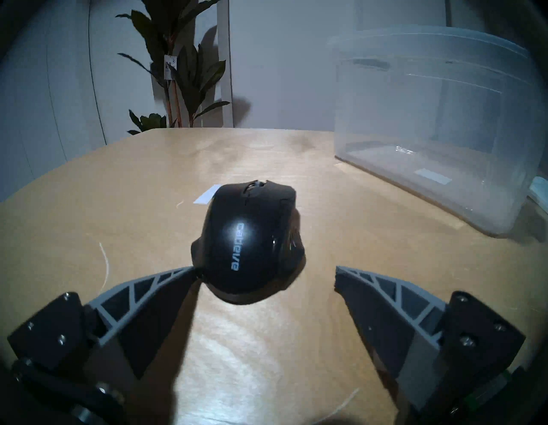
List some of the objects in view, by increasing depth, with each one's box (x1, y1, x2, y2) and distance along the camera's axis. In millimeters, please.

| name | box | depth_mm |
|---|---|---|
| black computer mouse | [191, 181, 305, 304] | 101 |
| white paper piece | [414, 168, 452, 185] | 180 |
| white paper piece | [193, 184, 222, 205] | 211 |
| green potted plant | [116, 0, 222, 127] | 887 |
| white paper piece | [164, 55, 177, 80] | 976 |

